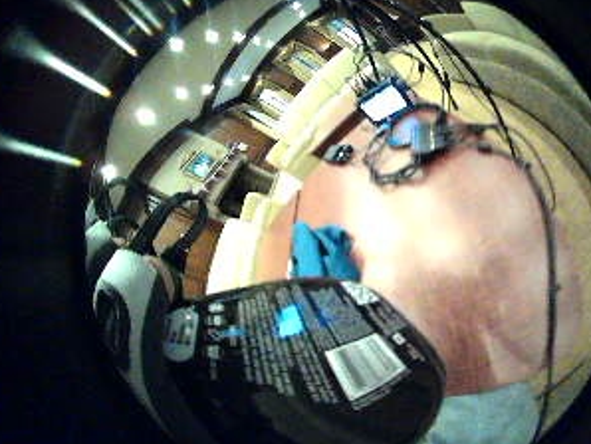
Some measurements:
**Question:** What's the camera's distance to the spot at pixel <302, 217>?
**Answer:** Somewhere near 0.570m.

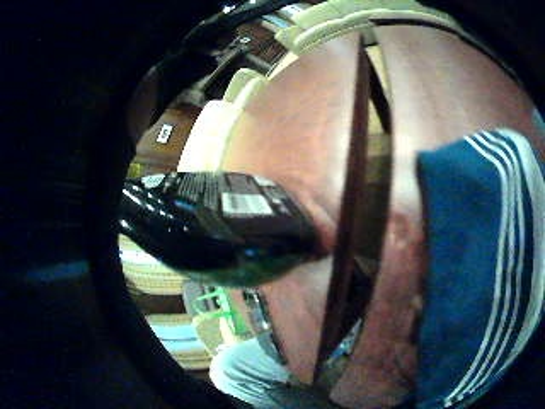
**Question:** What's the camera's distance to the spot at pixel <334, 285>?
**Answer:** Somewhere near 0.090m.

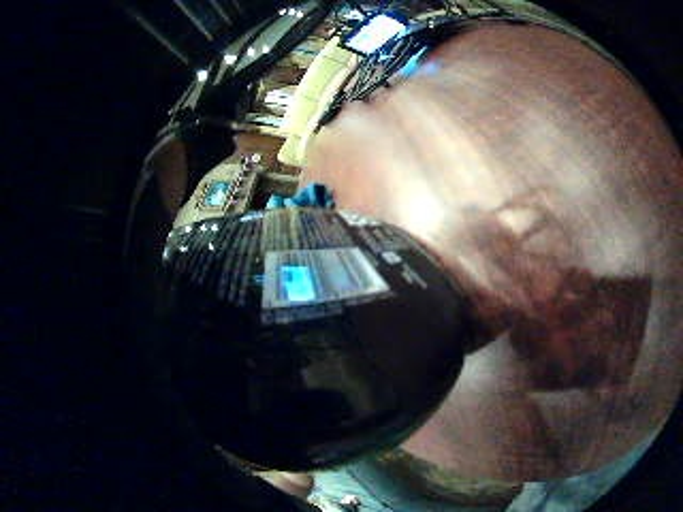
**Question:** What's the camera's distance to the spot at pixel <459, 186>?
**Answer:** Somewhere near 0.068m.

